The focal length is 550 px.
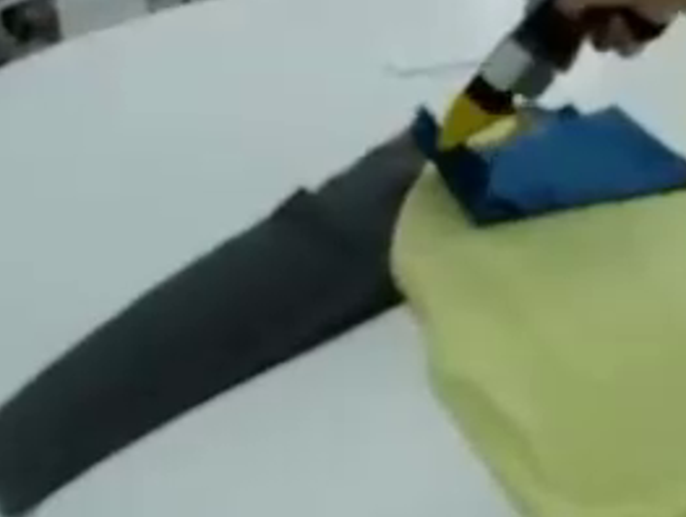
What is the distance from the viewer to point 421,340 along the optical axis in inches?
13.25

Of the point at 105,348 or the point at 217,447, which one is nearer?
the point at 217,447

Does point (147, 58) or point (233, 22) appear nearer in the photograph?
point (147, 58)

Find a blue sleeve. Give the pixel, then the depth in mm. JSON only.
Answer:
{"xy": [572, 165], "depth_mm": 468}

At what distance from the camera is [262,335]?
13.86 inches

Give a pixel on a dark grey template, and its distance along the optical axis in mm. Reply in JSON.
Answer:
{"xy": [189, 338], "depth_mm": 357}

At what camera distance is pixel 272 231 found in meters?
0.432

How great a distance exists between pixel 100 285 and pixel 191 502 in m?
0.207

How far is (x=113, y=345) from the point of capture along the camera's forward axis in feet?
1.179

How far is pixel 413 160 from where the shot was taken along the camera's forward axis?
0.491 meters

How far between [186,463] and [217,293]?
0.130 metres

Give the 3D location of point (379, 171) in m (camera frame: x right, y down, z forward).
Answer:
(0.030, -0.076, 0.480)

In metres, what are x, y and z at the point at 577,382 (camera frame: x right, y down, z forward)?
(0.135, 0.072, 0.295)

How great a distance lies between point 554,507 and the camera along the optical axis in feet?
0.779

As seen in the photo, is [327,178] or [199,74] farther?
[199,74]

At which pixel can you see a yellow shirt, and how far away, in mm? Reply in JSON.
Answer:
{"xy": [637, 366], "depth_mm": 298}

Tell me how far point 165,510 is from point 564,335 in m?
0.260

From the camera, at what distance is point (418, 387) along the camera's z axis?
1.021 feet

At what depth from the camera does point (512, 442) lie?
0.271 m

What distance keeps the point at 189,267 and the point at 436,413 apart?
0.220 meters
